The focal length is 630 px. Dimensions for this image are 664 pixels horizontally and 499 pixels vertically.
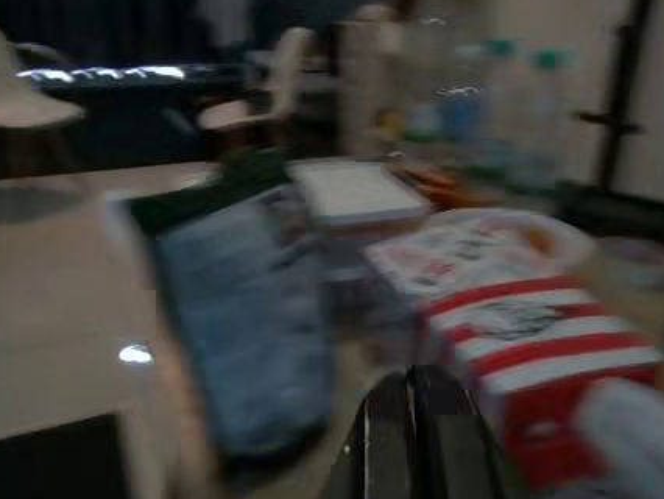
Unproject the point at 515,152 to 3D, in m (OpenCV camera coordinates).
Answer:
(0.219, -0.116, 0.743)

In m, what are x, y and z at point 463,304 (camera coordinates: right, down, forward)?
(0.083, 0.035, 0.391)

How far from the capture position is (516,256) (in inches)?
17.49

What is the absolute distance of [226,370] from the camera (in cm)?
34.2

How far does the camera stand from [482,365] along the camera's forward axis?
1.094ft

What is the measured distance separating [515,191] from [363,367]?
0.367 metres

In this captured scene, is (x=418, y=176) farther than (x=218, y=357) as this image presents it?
Yes

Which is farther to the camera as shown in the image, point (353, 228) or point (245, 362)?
point (353, 228)

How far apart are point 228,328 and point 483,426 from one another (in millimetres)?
266

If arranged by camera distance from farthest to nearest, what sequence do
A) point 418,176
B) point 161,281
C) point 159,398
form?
point 418,176, point 159,398, point 161,281

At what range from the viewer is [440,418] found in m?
0.086

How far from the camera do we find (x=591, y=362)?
32.6cm

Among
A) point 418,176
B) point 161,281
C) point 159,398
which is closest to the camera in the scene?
point 161,281

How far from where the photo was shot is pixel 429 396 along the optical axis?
0.091m

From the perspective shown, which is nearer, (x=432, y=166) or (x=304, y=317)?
(x=304, y=317)

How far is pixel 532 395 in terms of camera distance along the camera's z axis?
12.21 inches

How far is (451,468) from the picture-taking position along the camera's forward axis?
77 mm

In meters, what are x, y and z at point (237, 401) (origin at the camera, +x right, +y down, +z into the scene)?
(-0.052, 0.084, 0.349)

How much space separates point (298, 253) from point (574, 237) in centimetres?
37.8

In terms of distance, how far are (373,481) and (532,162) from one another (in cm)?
70.0

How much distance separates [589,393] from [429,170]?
1.710 feet

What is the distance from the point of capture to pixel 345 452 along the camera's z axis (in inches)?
3.29

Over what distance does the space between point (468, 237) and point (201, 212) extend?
0.229 meters
